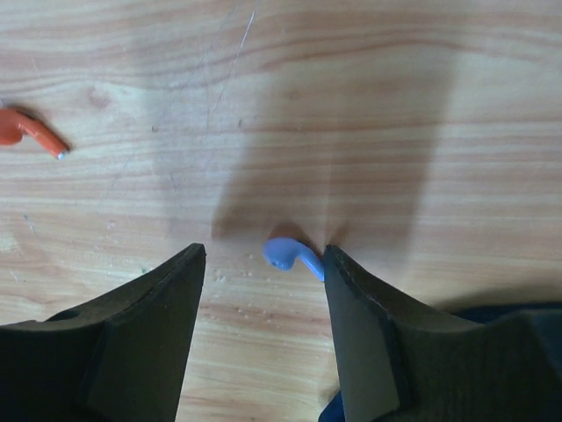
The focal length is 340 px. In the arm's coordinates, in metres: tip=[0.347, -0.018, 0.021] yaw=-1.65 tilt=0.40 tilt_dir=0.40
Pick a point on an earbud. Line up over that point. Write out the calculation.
Earbud: pixel (282, 251)
Spot straight below the gripper: (266, 247)
Gap right in the image ~ 0.007 m
Gap up in the image ~ 0.001 m
Image right, in the arm's axes = (cos(yaw), sin(yaw)) = (cos(-1.65), sin(-1.65)) = (-0.079, -0.997)
Image up, in the arm's axes = (-sin(yaw), cos(yaw)) = (0.997, -0.079)
Move = gap right * image right + gap up * image up = 0.007 * (-0.079, -0.997) + 0.001 * (0.997, -0.079) = (0.000, -0.007) m
New position = tip + move = (0.347, -0.018) + (0.000, -0.007) = (0.347, -0.025) m
Length of the move = sqrt(0.000**2 + (-0.007)**2) = 0.007 m
Lined up before moving (within 0.02 m)? 0.007 < 0.02, so yes
